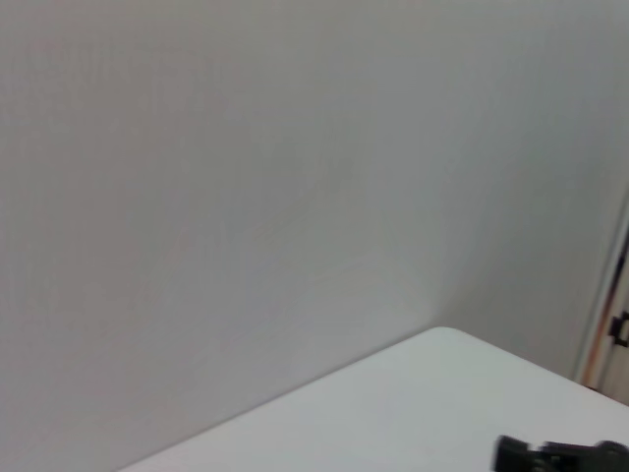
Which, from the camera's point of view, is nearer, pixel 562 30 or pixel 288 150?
pixel 288 150

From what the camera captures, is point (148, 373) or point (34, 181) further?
point (148, 373)

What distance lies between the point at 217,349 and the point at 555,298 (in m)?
0.74

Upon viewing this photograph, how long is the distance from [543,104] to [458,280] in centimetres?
25.1

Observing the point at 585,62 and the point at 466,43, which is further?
the point at 585,62

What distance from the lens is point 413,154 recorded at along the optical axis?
1.996 feet

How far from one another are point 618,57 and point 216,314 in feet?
2.46

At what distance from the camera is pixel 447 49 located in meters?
0.59

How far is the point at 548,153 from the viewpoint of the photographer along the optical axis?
83.3cm

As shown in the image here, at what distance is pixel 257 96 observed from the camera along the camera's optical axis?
446mm

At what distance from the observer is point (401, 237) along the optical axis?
64.4 centimetres

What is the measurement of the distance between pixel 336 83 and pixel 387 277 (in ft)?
0.78

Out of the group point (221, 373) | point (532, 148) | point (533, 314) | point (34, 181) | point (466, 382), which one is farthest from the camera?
point (533, 314)

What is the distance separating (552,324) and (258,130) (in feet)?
2.68

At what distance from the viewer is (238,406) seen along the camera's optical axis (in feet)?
1.78

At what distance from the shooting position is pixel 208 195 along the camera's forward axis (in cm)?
44.4

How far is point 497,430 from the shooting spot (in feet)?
1.88

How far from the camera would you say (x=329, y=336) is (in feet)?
2.00

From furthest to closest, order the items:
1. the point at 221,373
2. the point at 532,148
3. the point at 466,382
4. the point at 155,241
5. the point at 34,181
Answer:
1. the point at 532,148
2. the point at 466,382
3. the point at 221,373
4. the point at 155,241
5. the point at 34,181

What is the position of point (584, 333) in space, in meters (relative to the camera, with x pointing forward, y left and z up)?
(1.220, -0.557, -0.192)

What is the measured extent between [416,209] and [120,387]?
355 millimetres

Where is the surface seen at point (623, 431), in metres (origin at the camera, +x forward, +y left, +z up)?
(0.596, -0.311, -0.190)

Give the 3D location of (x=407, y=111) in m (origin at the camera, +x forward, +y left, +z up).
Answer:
(0.578, -0.096, 0.123)
